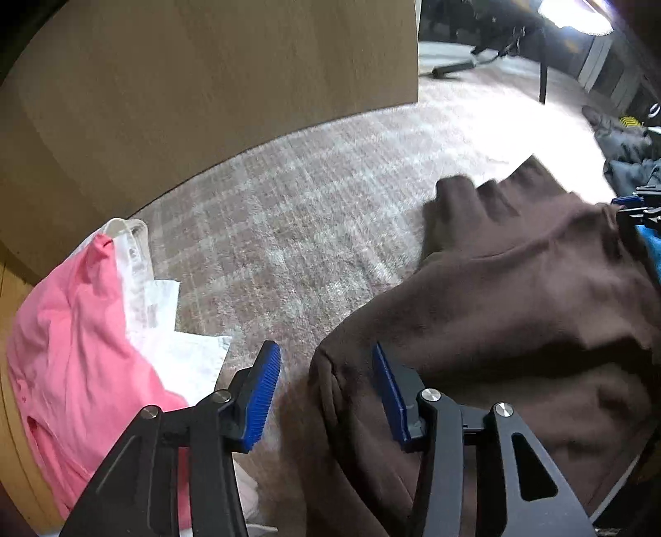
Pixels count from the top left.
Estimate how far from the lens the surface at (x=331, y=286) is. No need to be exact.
Roughly 21 centimeters.

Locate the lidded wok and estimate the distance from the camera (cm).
The camera can't see the lidded wok from here.

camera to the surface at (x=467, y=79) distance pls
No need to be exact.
I'd say 29 centimeters.

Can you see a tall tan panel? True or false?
True.

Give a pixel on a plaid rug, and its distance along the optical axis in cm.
(x=310, y=206), 23 centimeters

